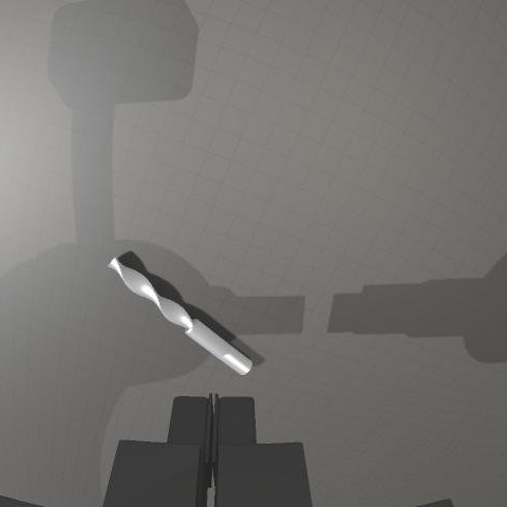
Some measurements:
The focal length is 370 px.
Getting the TCP in line with the spot at pixel column 346, row 405 takes 6.6 centimeters to the right and 6.5 centimeters down.
To bring the tool in line with the drill bit near column 184, row 319, nudge it left.
